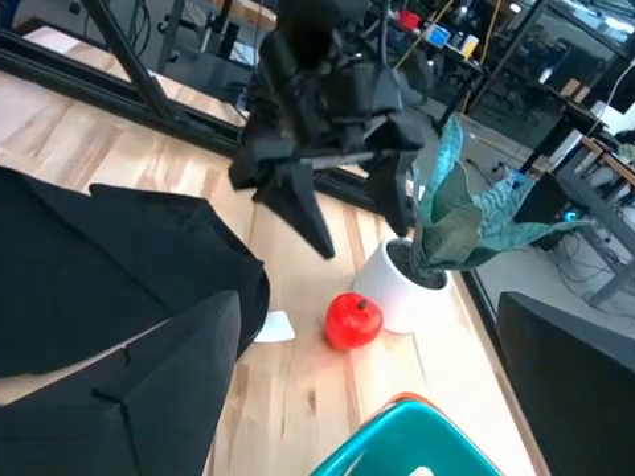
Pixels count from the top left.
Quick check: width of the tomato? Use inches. About 2.3 inches.
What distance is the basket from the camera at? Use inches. About 12.6 inches.
